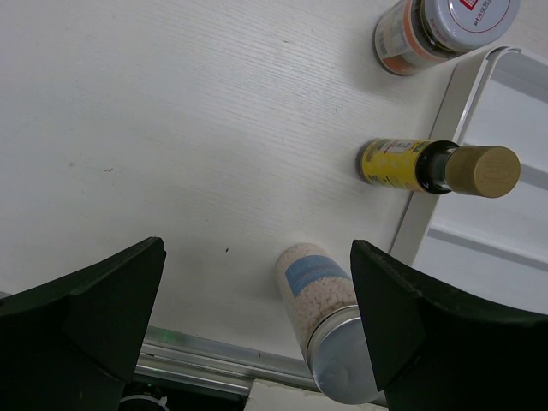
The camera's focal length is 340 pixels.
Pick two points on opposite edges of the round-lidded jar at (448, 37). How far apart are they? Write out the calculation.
True span ≈ 9.9 cm
Edge pixels: (374, 37), (497, 37)
Span in the image = 497 − 374 = 123 px
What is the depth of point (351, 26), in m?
0.300
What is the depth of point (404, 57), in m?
0.272
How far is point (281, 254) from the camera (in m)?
0.331
